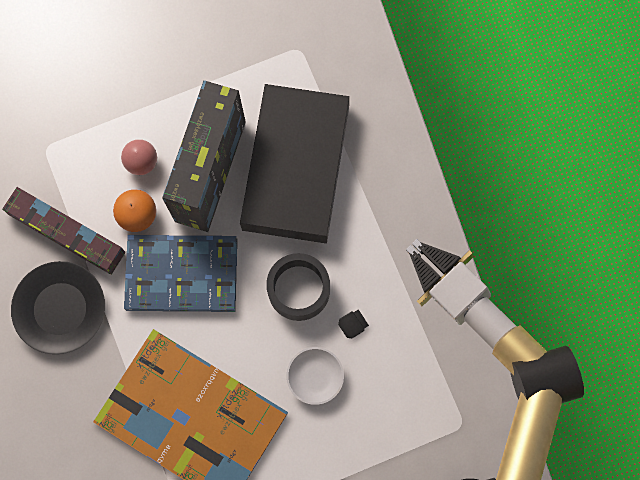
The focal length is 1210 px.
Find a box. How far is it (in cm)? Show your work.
Position in the image: (205, 156)
Opposite edges: (182, 224), (228, 87)
Size in pixels = sqrt((228 - 182)^2 + (224 - 87)^2) = 145 px
Physical size ≈ 23.1 cm
Depth = focal length * physical size / size in pixels = 1210 * 23.1 / 145 = 192.8 cm
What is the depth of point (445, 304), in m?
1.535
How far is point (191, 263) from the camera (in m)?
1.879
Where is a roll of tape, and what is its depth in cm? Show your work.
Position in the image: (297, 262)
Opposite edges: (298, 253), (298, 320)
Size in pixels = 320 - 253 = 67 px
Physical size ≈ 10.3 cm
Depth = focal length * physical size / size in pixels = 1210 * 10.3 / 67 = 186.0 cm
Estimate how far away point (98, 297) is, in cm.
187.3
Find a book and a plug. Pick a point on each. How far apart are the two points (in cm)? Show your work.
Book: at (189, 414), depth ≈ 183.4 cm
Plug: at (353, 324), depth ≈ 186.7 cm
Difference across the image ≈ 28.4 cm
Depth difference = 186.7 - 183.4 = 3.3 cm
Straight-line distance = sqrt(difference across the image^2 + depth difference^2) = sqrt(28.4^2 + 3.3^2) = 28.6 cm
